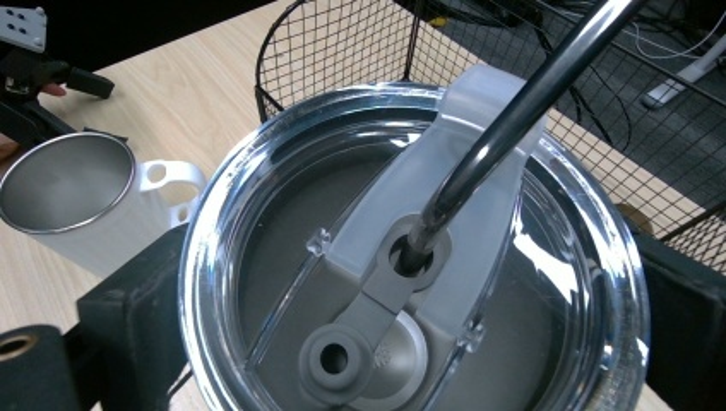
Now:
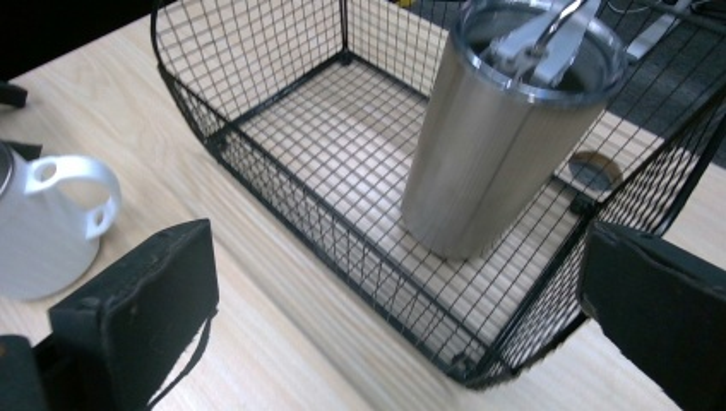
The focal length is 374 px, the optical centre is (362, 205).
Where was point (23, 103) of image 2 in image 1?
[108, 95]
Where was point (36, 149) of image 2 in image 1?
[123, 141]
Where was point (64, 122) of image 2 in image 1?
[143, 116]
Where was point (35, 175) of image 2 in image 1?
[147, 175]
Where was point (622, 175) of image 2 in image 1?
[651, 230]
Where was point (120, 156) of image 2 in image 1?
[195, 156]
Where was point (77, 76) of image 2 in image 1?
[156, 74]
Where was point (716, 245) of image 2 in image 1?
out of view
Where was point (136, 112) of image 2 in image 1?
[209, 115]
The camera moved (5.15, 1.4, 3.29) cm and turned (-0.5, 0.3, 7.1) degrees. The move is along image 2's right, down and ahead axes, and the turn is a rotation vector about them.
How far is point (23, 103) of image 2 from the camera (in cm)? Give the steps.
In image 1: (108, 95)
Lens distortion: small
Without the rotation = (108, 95) rotated by (0.5, -0.3, -7.1) degrees = (93, 124)
Parallax in x = 93 - 23 = 70 px
Pixels from centre = 93 - 362 = -269 px
Depth = (focal length * move right - pixels from centre * move ahead) / parallax = (374 * 5.15 - (-269) * 3.29) / 70 = (1926.1 - (-885.01)) / 70 = 2811.11 / 70 = 40.2 cm
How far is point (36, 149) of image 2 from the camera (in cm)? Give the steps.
In image 1: (123, 141)
Lens distortion: small
Without the rotation = (123, 141) rotated by (0.5, -0.3, -7.1) degrees = (114, 168)
Parallax in x = 114 - 36 = 78 px
Pixels from centre = 114 - 362 = -248 px
Depth = (focal length * move right - pixels from centre * move ahead) / parallax = (374 * 5.15 - (-248) * 3.29) / 78 = (1926.1 - (-815.92)) / 78 = 2742.02 / 78 = 35.2 cm
